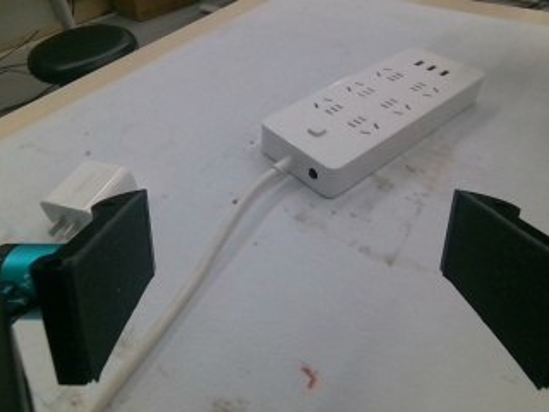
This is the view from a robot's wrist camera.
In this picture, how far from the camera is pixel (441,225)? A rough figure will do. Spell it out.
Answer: twenty-seven centimetres
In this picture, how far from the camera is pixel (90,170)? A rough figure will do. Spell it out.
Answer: twenty-seven centimetres
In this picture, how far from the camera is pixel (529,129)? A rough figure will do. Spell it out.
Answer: thirty-four centimetres
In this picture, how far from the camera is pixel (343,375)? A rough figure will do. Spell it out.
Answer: twenty centimetres
